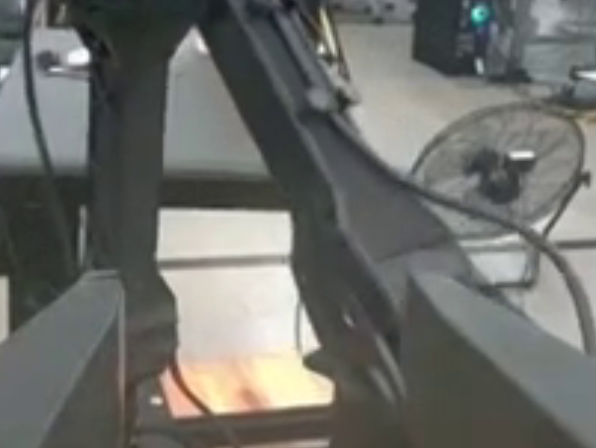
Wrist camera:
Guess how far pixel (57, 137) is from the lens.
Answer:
Approximately 100.0 centimetres.
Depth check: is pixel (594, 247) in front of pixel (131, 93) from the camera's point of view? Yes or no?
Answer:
No.
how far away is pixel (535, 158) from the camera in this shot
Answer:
Approximately 307.3 centimetres.
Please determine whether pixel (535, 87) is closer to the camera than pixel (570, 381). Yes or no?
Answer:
No.
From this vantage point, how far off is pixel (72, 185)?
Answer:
Approximately 93.5 centimetres.
